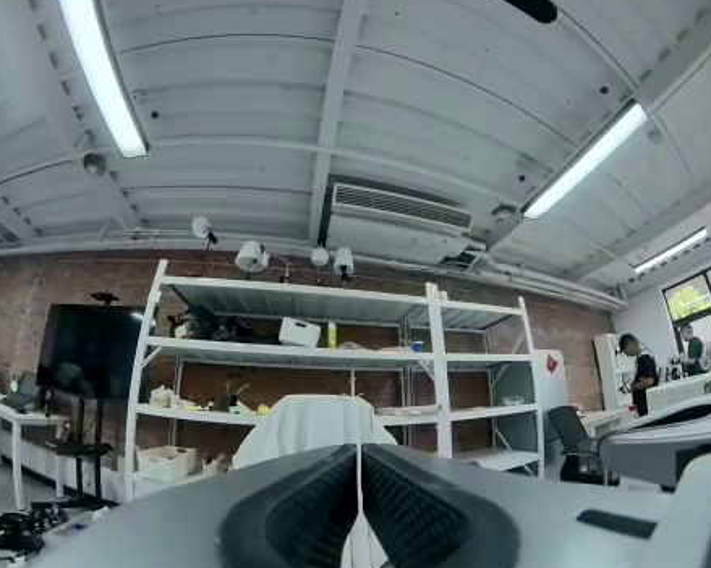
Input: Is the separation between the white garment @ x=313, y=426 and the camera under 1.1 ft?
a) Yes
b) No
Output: b)
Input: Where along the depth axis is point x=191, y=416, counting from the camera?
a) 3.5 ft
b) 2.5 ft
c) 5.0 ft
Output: a)
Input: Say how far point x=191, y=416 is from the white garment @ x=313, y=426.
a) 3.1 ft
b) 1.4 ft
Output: a)
